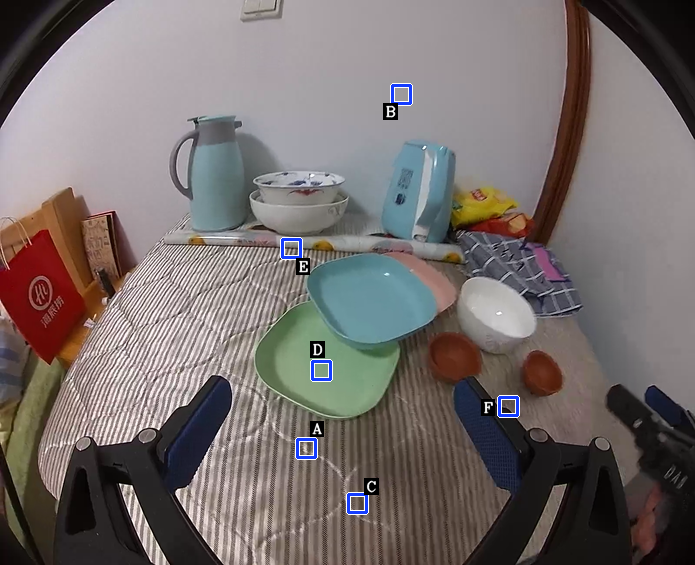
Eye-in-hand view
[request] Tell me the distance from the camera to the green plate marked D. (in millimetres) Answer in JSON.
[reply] {"estimate_mm": 290}
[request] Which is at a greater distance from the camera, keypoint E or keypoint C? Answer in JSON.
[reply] {"estimate": "keypoint E"}
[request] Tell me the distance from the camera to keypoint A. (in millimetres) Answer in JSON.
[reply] {"estimate_mm": 224}
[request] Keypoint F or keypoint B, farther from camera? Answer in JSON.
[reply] {"estimate": "keypoint B"}
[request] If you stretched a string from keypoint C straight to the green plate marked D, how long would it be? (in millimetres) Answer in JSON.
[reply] {"estimate_mm": 150}
